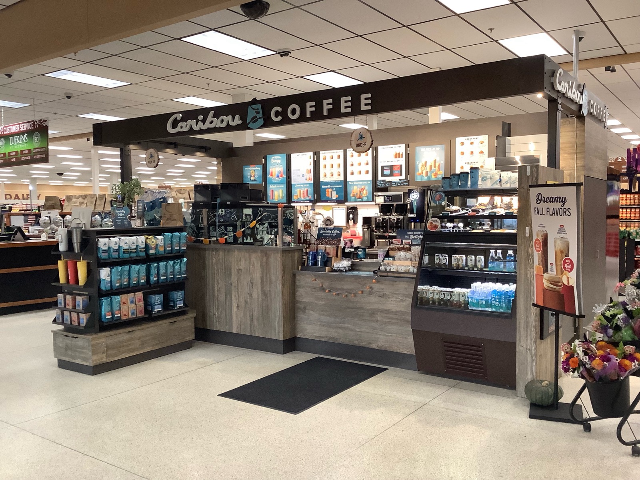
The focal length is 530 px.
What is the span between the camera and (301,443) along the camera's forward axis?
3594mm

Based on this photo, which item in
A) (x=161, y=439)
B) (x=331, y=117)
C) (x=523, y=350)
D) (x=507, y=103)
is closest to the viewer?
(x=161, y=439)

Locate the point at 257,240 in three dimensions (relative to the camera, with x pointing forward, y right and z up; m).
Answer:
(6.36, -0.75, -0.01)

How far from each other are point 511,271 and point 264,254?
2.66m

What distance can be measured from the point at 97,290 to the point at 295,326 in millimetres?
2134

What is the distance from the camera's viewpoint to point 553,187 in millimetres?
3910

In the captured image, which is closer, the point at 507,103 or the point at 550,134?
the point at 550,134

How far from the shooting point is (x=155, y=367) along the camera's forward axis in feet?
18.0

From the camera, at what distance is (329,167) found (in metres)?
9.77

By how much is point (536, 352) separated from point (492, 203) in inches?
64.1

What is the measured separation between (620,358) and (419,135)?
594 centimetres

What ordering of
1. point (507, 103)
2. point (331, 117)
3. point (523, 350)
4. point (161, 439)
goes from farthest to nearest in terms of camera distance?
point (507, 103) → point (331, 117) → point (523, 350) → point (161, 439)

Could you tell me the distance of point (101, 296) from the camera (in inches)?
214

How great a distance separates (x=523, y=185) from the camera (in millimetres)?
4430

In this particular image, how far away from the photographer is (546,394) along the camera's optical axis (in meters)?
4.10

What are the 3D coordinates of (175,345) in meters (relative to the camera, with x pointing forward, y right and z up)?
(6.07, -1.65, -1.20)

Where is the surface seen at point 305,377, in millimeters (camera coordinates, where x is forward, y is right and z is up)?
(5051, -142, -1301)

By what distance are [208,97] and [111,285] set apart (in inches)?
232

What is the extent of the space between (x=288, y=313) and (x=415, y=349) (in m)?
1.59

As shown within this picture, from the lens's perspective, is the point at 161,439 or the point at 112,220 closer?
the point at 161,439

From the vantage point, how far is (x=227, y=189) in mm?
6684

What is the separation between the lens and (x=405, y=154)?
898 cm

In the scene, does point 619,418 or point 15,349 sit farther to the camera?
point 15,349
